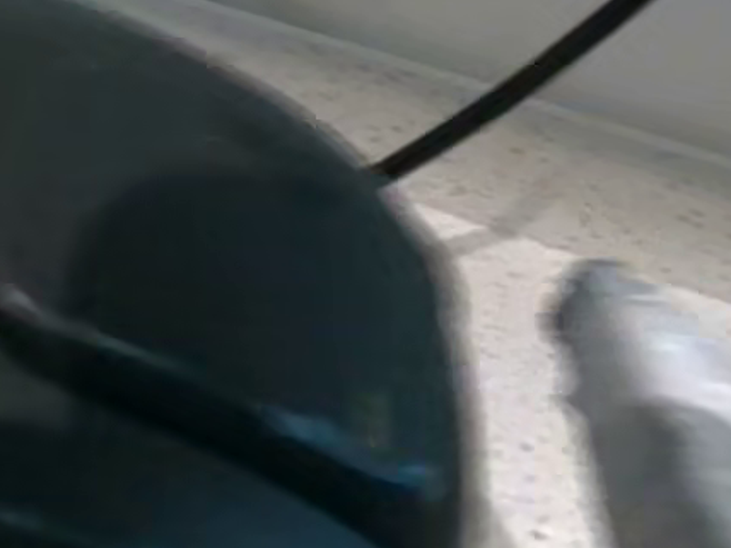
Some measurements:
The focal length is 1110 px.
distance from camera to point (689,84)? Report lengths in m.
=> Looks like 0.351 meters.
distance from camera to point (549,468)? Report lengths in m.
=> Looks like 0.339 meters.
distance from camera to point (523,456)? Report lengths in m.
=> Looks like 0.339 meters.
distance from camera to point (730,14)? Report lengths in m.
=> Looks like 0.331 meters.
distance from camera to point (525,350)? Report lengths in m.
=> Looks like 0.360 meters.
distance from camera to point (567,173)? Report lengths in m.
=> Looks like 0.374 meters.
